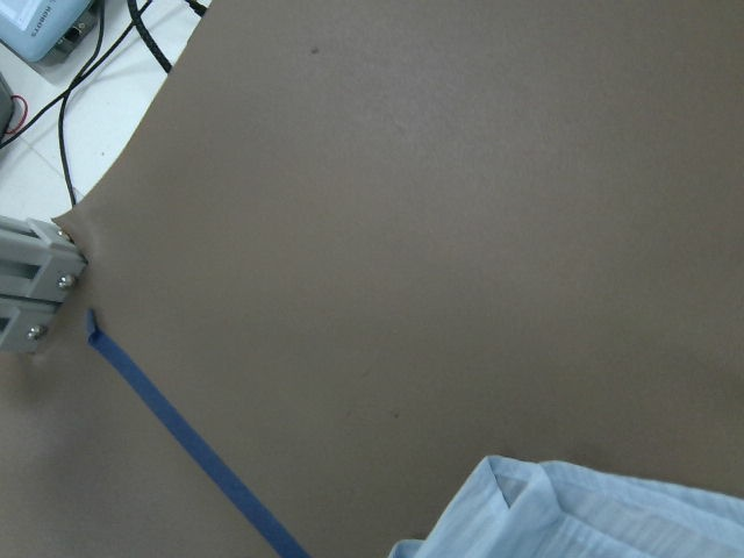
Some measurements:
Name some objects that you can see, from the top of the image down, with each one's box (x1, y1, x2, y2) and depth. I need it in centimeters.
- light blue control box: [0, 0, 96, 63]; 47.9 cm
- blue tape strip: [87, 310, 309, 558]; 23.5 cm
- light blue cloth: [389, 457, 744, 558]; 19.5 cm

